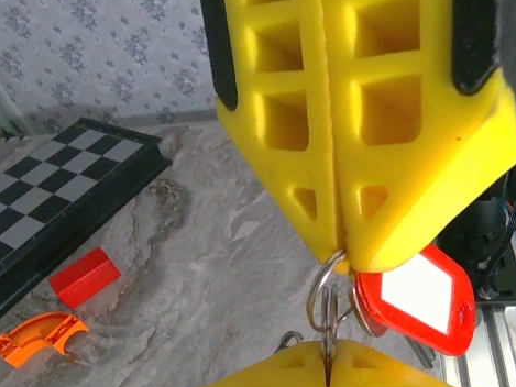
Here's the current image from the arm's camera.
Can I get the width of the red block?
40 millimeters
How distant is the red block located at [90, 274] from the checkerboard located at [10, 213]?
166 millimeters
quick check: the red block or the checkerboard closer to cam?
The red block
